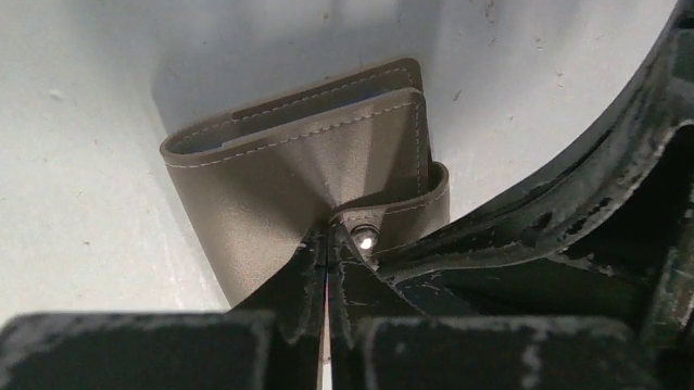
[INFO] lateral correction for the wallet: Left 7 millimeters.
[INFO] the wallet approach depth from fingertips: 7 millimeters.
